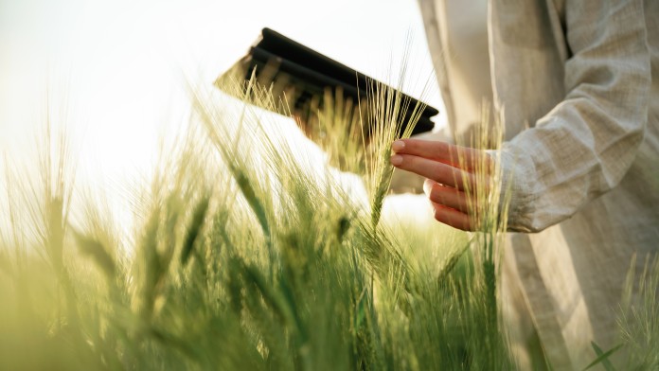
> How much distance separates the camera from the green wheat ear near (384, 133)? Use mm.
459 millimeters.
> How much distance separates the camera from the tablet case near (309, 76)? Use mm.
618 millimeters.
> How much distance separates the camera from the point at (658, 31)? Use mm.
686 millimeters.
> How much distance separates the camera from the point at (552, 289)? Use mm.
748 millimeters.
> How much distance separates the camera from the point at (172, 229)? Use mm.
335 millimeters.
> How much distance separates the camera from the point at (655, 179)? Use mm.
664 millimeters.
